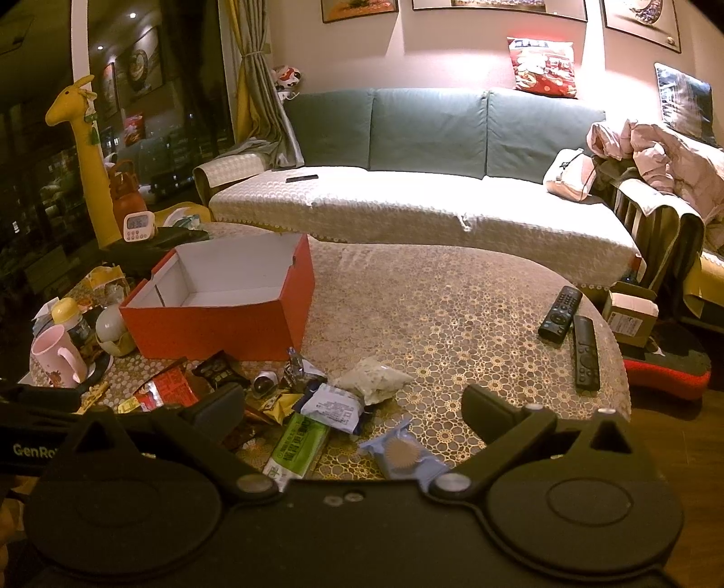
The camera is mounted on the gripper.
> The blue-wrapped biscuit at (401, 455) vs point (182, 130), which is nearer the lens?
The blue-wrapped biscuit at (401, 455)
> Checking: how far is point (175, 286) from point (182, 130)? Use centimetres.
247.8 centimetres
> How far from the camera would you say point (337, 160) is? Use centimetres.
181.4 centimetres
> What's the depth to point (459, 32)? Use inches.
51.9 inches
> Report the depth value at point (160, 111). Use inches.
95.3 inches
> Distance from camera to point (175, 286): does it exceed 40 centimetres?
Yes
